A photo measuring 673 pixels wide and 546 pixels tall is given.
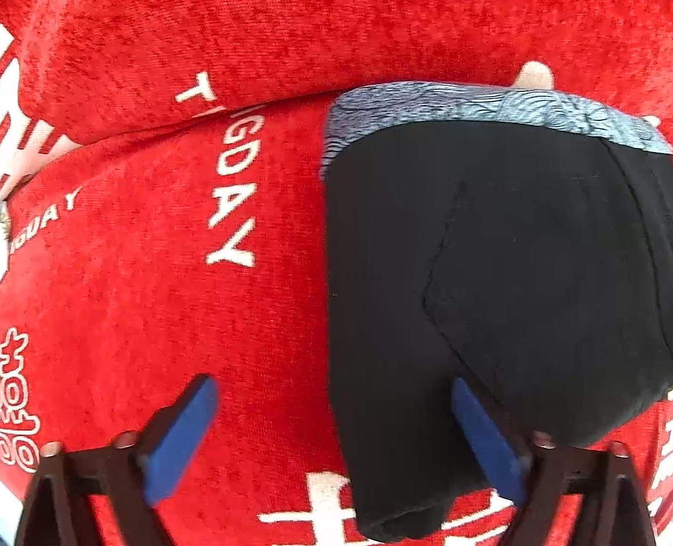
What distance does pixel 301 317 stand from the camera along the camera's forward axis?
16.7cm

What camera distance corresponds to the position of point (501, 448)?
0.063m

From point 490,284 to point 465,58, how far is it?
170mm

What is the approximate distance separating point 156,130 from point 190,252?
0.142 m

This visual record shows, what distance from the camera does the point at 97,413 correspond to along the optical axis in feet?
0.551

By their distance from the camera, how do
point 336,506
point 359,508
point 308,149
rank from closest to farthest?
point 359,508 → point 336,506 → point 308,149

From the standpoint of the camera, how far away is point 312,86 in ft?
0.646

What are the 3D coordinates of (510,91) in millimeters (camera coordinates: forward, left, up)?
(134, -101, 108)

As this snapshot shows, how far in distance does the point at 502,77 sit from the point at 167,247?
0.284 m

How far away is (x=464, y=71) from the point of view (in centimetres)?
17.5

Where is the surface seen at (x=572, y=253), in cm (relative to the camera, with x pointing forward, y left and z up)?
(11.3, -11.1, 1.1)

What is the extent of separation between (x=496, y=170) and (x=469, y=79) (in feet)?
0.376

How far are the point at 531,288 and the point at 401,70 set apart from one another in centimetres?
17.2

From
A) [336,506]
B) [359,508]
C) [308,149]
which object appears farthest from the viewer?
[308,149]

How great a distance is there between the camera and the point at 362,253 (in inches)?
5.05

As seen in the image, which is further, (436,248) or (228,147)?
(228,147)

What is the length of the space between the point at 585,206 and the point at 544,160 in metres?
0.032

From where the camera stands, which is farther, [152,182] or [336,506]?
[152,182]

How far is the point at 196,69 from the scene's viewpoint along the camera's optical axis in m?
0.170

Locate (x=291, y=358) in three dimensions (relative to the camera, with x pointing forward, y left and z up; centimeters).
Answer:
(16.2, 2.5, -4.7)

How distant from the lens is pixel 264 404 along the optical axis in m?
0.157

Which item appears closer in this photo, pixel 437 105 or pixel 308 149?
pixel 437 105

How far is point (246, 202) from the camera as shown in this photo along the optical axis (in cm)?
19.8
